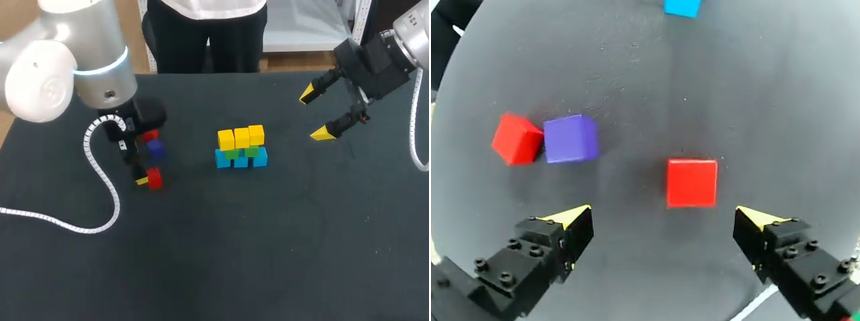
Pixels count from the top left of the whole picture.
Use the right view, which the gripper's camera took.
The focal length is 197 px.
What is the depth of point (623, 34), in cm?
15.4
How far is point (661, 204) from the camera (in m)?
0.146
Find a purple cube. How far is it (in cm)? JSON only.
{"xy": [571, 137], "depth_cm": 11.8}
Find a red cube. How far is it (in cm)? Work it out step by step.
Position in the image: (692, 184)
Opposite edges: (691, 158), (691, 207)
Apparent size = 207 - 158 = 49 px
Actual size ≈ 3.1 cm
Distance = focal length × actual size / apparent size = 197 × 3.1 / 49 = 12.5 cm
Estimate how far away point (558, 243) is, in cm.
6.3
